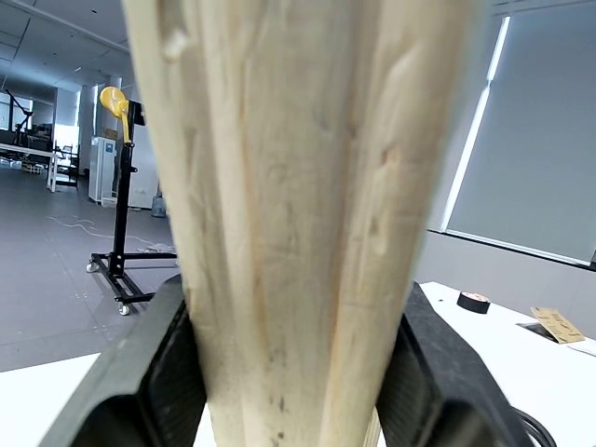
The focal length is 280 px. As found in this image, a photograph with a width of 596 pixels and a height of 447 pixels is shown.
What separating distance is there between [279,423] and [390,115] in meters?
0.072

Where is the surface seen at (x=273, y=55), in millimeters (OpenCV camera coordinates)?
(-3, -26, 39)

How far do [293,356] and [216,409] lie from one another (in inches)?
1.21

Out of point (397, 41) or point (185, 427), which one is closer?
point (397, 41)

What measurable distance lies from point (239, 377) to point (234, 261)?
0.101ft

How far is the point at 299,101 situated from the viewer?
0.041 metres

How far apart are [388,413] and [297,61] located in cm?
7.1

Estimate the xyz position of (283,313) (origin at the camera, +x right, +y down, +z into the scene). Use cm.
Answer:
(-0.3, 1.4, 5.7)

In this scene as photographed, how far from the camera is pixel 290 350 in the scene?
6.0 centimetres

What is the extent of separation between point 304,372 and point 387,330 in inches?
0.82

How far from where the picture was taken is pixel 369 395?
6.5cm

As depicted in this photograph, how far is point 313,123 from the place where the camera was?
0.138 feet

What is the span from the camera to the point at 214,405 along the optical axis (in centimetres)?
7.3

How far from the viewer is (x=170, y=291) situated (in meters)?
0.070

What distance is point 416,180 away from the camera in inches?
1.78

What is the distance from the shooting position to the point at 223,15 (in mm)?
38

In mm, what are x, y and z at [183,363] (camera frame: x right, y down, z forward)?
(-25, 26, 61)

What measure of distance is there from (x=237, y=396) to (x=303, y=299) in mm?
34

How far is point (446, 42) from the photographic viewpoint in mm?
38

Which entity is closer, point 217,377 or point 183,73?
point 183,73

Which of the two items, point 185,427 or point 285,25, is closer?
point 285,25
